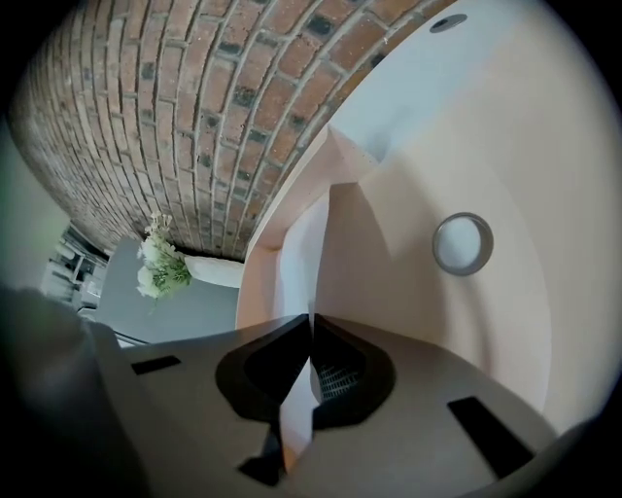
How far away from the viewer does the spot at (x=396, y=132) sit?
The camera is 98 mm from the spot at (x=396, y=132).
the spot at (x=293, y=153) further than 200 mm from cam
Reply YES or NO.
YES
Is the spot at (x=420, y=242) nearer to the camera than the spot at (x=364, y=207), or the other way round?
The spot at (x=420, y=242), by the look of it.
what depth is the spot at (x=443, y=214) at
Somewhere near 61 mm.
